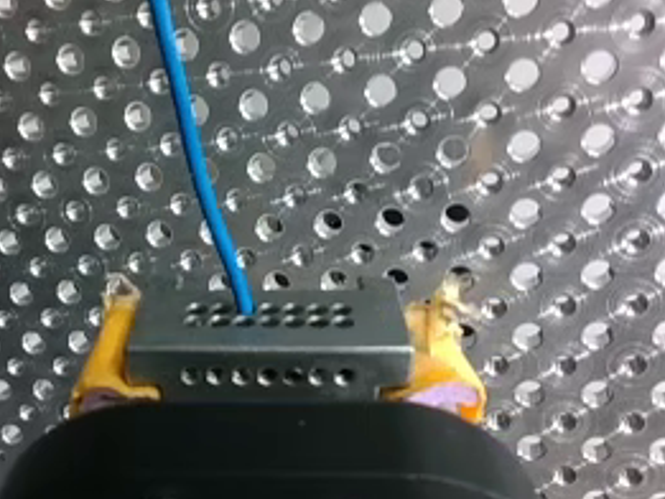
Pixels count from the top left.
- Need the closer of the point at x=263, y=54 and the connector at x=268, y=339 to the camera.
= connector at x=268, y=339
- Need the closer of the point at x=327, y=296 and the point at x=141, y=80 to the camera.
= point at x=327, y=296
- Estimate the distance from the camera to the point at x=482, y=258. I need it in cm. Just the number.
= 24.5
